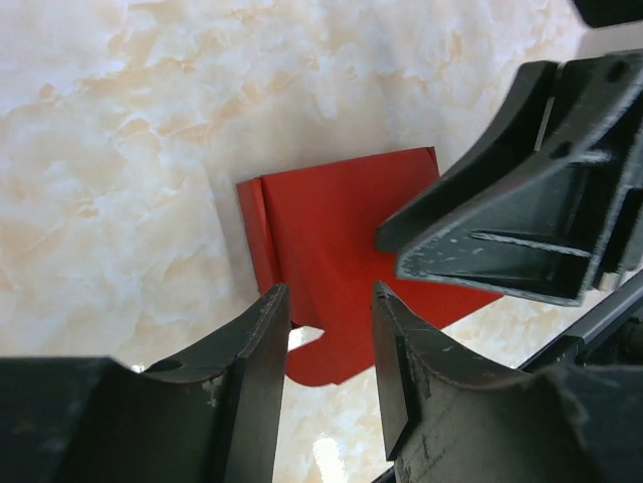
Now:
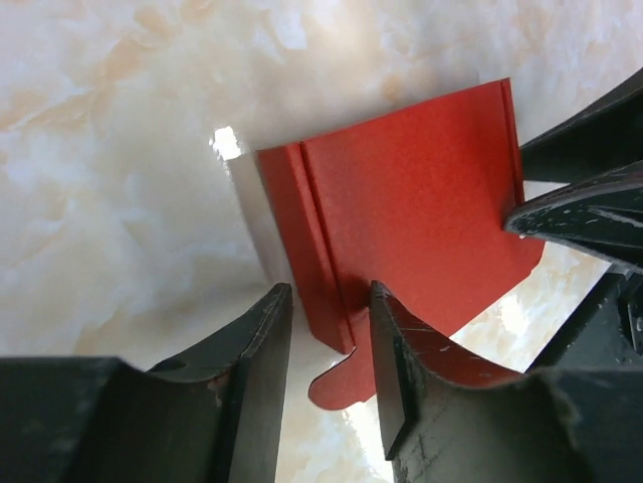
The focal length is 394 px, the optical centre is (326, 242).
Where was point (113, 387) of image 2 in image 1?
on the gripper
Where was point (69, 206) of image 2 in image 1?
[185, 184]
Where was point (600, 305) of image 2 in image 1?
[558, 358]
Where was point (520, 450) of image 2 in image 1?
on the gripper
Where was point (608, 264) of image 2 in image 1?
[567, 324]
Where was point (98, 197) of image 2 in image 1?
[201, 182]
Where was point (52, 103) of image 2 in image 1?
[190, 126]
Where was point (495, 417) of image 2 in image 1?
on the gripper
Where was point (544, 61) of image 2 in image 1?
hidden
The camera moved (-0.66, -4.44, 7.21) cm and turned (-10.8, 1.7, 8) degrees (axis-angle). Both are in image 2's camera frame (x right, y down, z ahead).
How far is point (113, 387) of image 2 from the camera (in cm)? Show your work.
In image 1: it moves with the camera, so can't triangulate
Depth by eye ≈ 3.6 cm
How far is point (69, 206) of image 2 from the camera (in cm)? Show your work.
In image 1: (185, 184)
Lens distortion: small
Corrected for the turn = (185, 184) rotated by (10.8, -1.7, -8) degrees = (153, 127)
Disparity in x = 153 − 69 = 84 px
Pixels from centre = 153 − 326 = -173 px
Depth = (focal length × move right − pixels from centre × move ahead) ÷ disparity = (394 × (-0.66) − (-173) × 7.21) ÷ 84 = (-260.04 − (-1247.33)) ÷ 84 = 987.29 ÷ 84 = 11.8 cm
